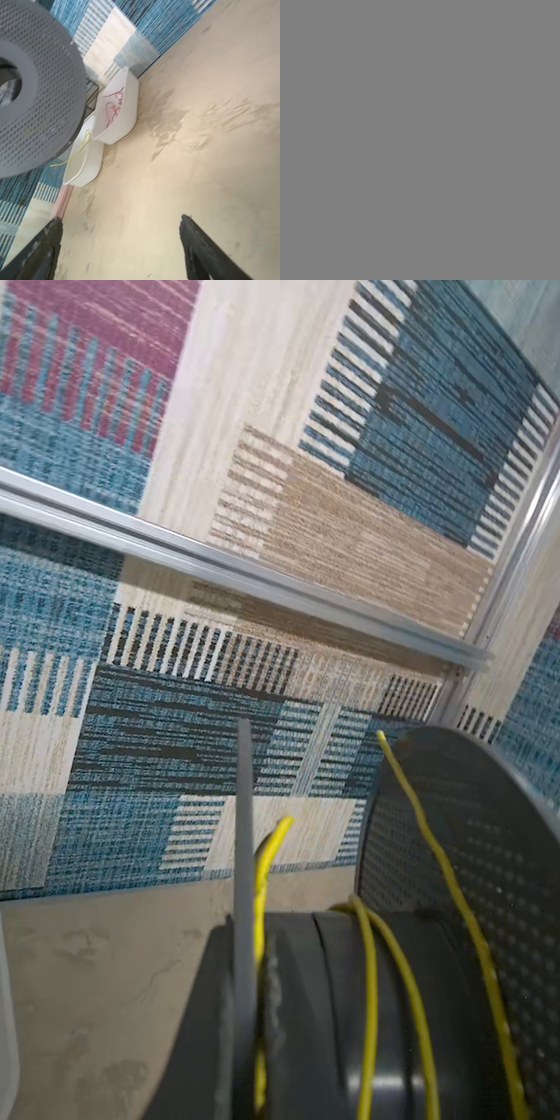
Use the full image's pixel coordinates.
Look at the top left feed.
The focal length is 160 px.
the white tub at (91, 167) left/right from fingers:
8.4 centimetres to the left.
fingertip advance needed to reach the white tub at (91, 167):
32.1 centimetres.
